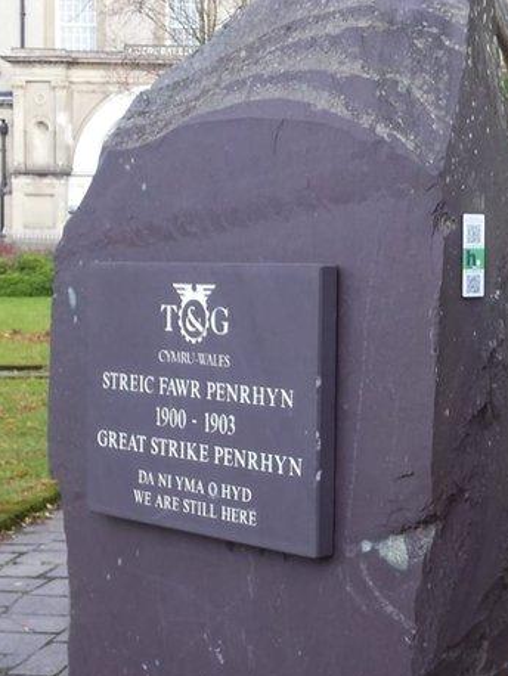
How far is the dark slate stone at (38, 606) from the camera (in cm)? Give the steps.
Edge pixels: (9, 609), (67, 611)
Physical size ≈ 32.8 cm
Size in the image = sqrt((67 - 9)^2 + (611 - 609)^2) = 58 px
Focal length ≈ 1300 px
Distance from the camera = focal length * physical size / size in the image = 1300 * 32.8 / 58 = 735.2 cm
